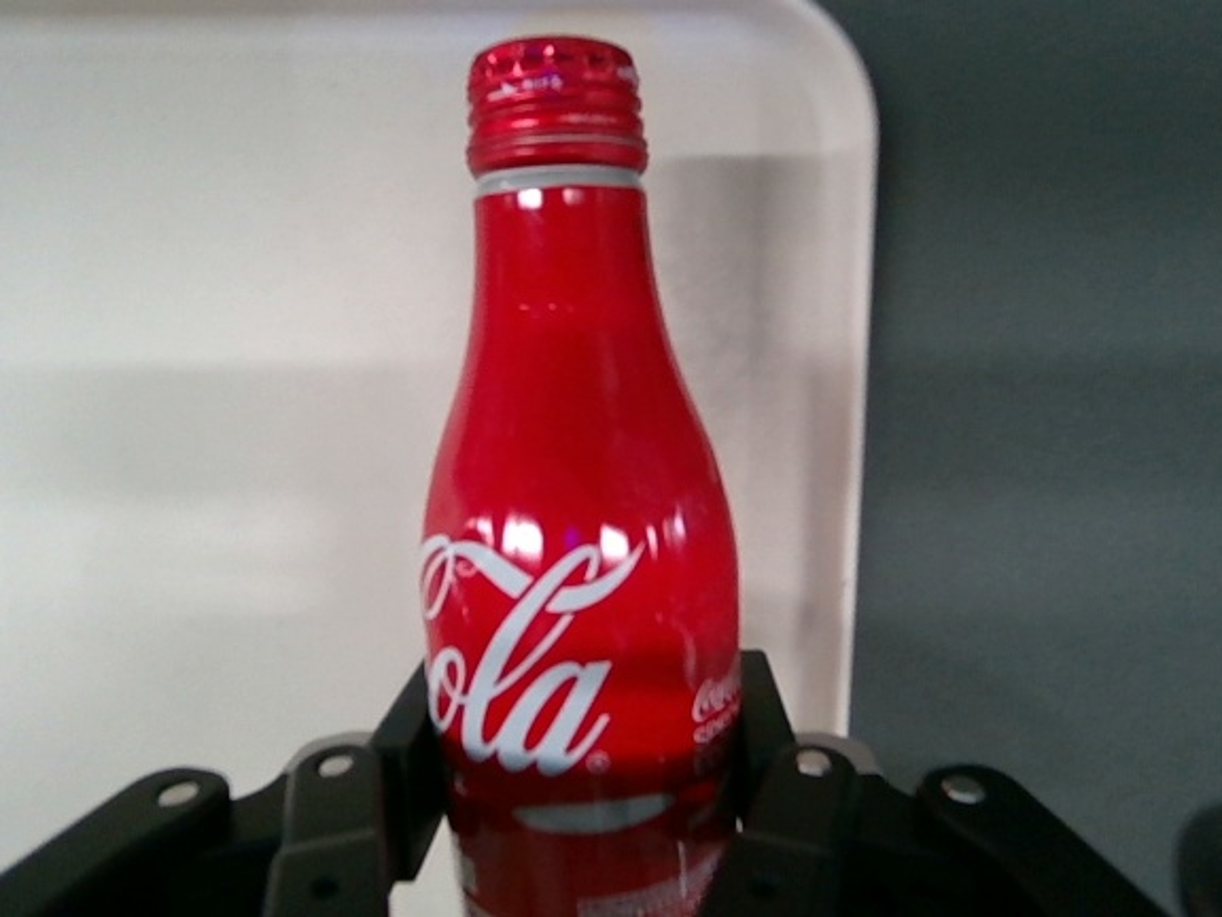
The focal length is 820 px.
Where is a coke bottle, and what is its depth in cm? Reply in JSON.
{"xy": [578, 535], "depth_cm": 10.8}
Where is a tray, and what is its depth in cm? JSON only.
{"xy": [204, 215], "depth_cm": 19.4}
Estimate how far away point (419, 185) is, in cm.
19.2
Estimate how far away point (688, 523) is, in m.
0.113
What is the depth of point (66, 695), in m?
0.210
